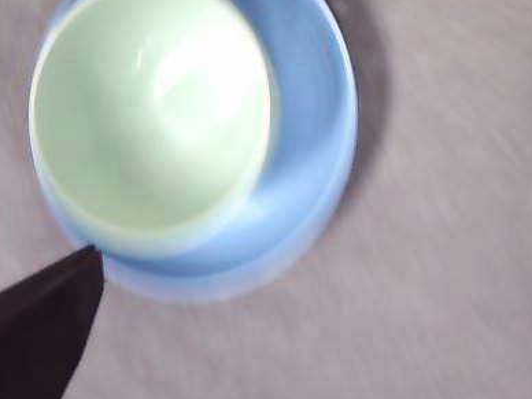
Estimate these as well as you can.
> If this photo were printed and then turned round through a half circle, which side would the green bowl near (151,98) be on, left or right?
Right.
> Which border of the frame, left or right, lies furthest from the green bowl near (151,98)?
Right.
